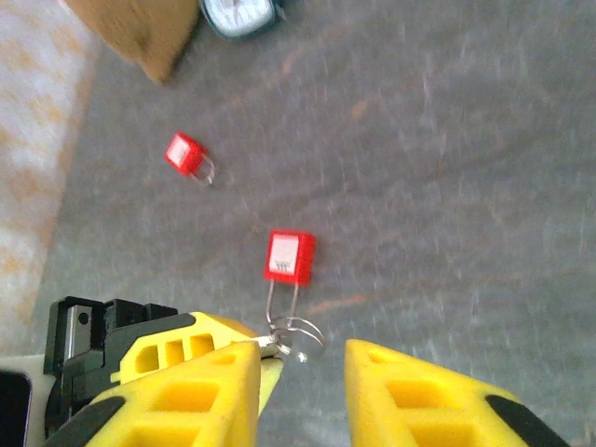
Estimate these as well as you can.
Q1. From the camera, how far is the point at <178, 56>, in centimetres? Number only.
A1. 51.0

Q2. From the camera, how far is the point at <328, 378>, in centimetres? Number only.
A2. 29.4

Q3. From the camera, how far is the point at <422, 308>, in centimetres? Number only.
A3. 26.6

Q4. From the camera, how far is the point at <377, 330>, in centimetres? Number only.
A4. 28.1

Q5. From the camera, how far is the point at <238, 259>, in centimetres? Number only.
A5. 37.2

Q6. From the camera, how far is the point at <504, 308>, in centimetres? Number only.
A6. 23.8

